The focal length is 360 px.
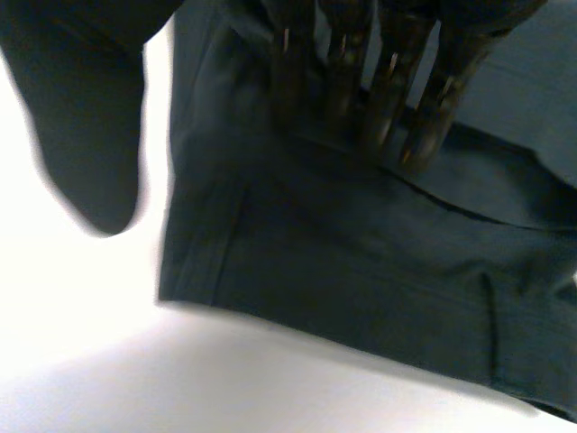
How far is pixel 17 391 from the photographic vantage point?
0.273m
